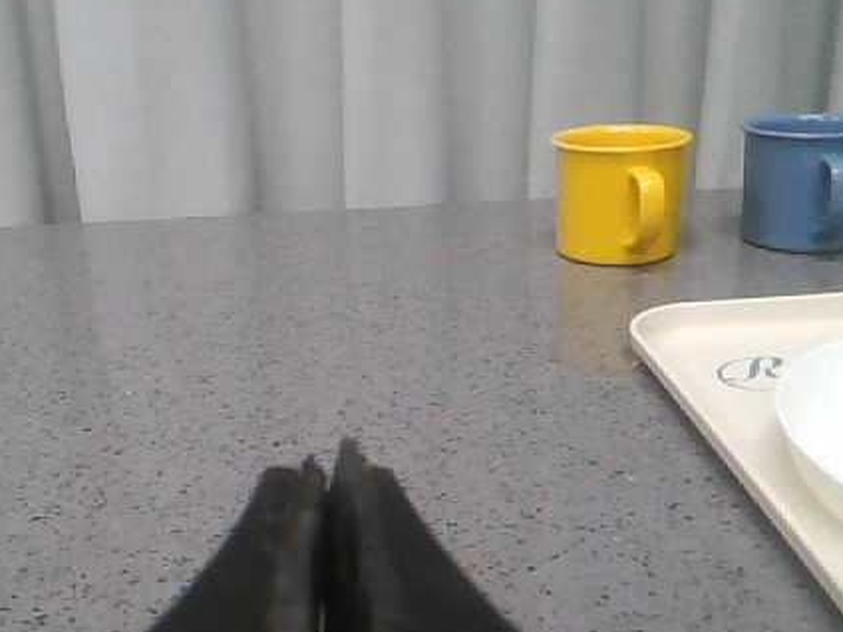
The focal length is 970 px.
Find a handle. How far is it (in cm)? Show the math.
Position in the image: (651, 191)
Opposite edges: (644, 250), (648, 168)
Span in the image = √((648 - 644)² + (250 - 168)²) = 82 px
Actual span ≈ 4.5 cm
Depth = focal length · actual span / span in the image = 970 · 4.5 / 82 = 53.2 cm
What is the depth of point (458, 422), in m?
0.37
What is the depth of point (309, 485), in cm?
11.3
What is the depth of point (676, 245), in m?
0.58
